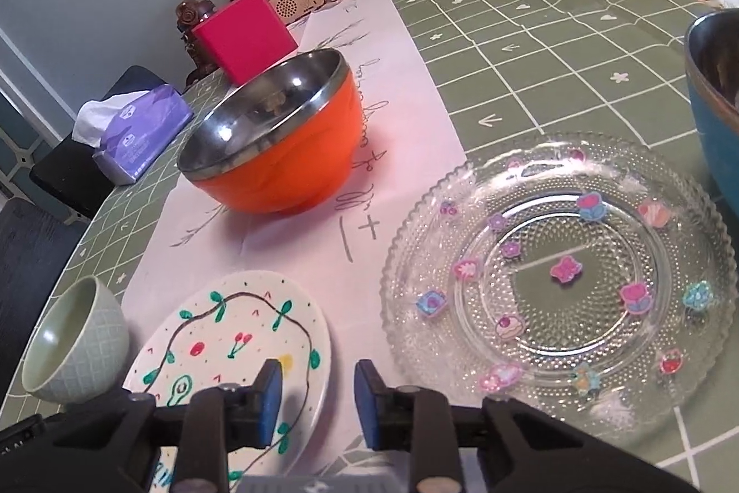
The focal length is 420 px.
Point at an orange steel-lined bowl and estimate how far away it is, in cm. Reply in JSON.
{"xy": [289, 158], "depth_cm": 22.0}
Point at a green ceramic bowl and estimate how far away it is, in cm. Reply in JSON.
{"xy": [76, 353], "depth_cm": 22.0}
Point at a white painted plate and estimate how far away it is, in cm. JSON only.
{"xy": [255, 316], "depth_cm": 20.5}
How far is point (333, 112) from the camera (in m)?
0.218
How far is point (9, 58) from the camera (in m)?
0.897
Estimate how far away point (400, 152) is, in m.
0.260
